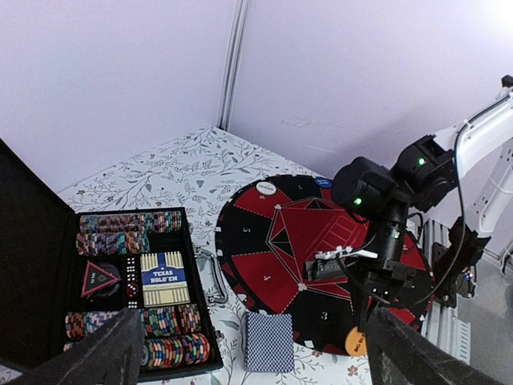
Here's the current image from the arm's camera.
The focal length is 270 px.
left or right from the gripper to the black case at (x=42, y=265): left
the black case distance to camera: 295 millimeters
